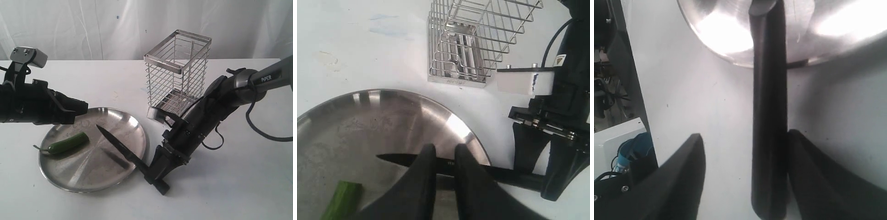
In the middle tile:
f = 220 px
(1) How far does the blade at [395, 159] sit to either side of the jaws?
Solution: left 5.9 centimeters
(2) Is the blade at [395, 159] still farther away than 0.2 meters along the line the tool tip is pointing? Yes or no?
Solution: no
